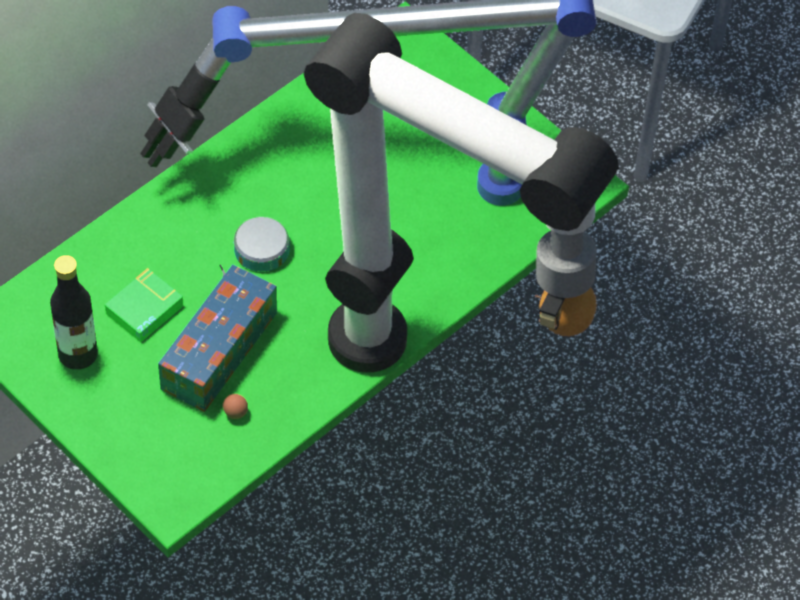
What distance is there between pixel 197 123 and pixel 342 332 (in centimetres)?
38.1

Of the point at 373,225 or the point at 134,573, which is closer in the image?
the point at 373,225

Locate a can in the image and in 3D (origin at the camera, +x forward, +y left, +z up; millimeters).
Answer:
(261, 244), at (3872, 211, 84)

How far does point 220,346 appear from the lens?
3723 mm

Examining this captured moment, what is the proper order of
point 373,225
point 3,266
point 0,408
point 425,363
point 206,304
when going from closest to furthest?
point 373,225, point 206,304, point 3,266, point 0,408, point 425,363

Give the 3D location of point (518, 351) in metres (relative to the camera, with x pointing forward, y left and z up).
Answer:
(4.830, -0.225, -0.098)

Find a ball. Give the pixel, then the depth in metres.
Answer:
(235, 406), 3.711 metres

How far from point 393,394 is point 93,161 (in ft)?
2.786

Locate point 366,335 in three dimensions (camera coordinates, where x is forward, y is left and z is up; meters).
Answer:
(3.748, 0.049, -0.052)

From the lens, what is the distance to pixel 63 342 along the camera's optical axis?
3.723 meters

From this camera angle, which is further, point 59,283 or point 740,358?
point 740,358

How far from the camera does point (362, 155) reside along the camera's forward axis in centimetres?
340.4

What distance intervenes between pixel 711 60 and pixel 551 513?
3.708ft

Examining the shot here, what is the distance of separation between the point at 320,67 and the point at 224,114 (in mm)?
1175

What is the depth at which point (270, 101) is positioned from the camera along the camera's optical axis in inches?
160.29

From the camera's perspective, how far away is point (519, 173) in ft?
10.626

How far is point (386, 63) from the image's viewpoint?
10.733 feet

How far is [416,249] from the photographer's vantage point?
3.918 m

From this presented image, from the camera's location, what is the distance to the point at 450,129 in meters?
3.250
